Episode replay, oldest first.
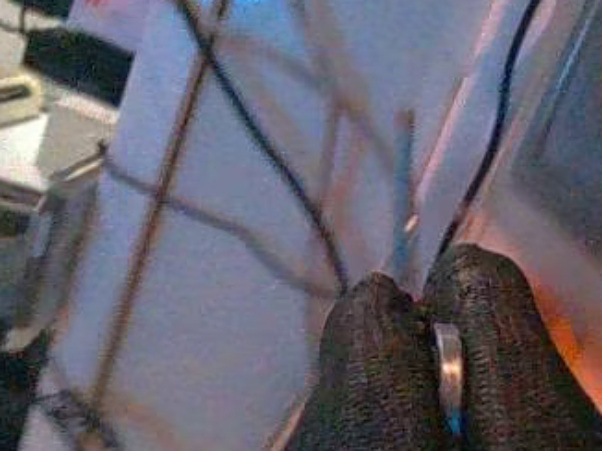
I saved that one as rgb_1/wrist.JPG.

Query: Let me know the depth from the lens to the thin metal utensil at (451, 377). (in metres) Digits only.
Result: 0.076
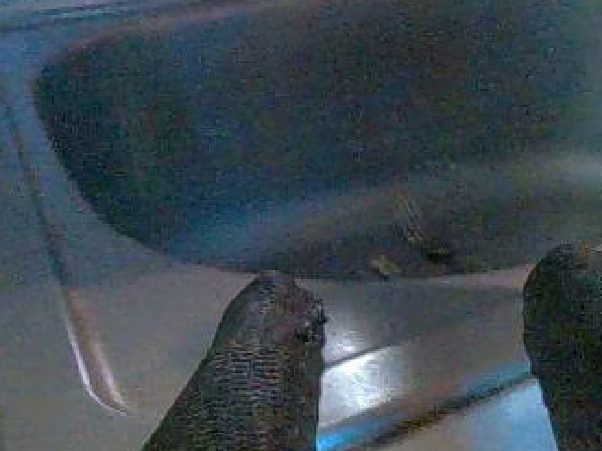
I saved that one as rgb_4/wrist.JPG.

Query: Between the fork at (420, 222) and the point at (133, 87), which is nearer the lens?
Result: point at (133, 87)
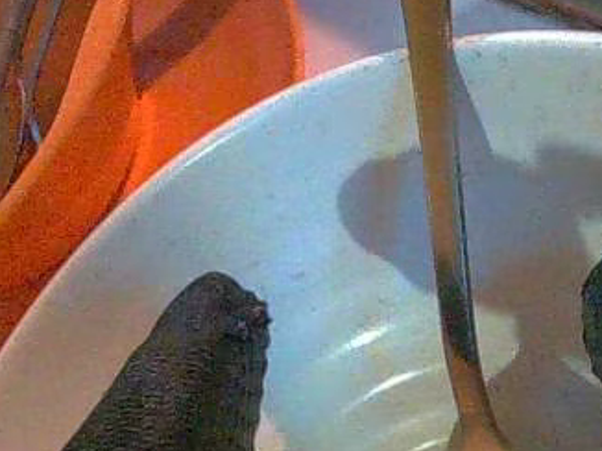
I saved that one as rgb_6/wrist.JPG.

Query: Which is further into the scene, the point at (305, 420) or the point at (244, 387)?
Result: point at (305, 420)
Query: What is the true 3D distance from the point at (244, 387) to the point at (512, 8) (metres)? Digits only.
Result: 0.152
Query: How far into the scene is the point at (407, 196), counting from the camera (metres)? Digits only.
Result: 0.121
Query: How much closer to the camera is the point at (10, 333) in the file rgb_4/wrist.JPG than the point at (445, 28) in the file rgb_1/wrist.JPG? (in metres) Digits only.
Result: 0.288
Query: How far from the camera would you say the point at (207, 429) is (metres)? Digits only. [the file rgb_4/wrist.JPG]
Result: 0.070
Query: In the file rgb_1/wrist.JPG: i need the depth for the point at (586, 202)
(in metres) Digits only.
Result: 0.324
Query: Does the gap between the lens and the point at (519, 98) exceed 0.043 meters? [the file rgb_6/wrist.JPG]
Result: yes
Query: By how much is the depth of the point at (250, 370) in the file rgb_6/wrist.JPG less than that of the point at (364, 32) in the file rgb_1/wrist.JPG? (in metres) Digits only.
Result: 0.371
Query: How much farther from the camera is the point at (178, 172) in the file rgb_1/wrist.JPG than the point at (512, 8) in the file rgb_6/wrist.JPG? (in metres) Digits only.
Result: 0.279
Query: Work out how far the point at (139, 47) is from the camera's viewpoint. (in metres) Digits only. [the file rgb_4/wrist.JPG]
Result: 0.446
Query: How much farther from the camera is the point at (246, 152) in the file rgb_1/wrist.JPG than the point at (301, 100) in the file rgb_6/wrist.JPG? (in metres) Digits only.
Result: 0.357
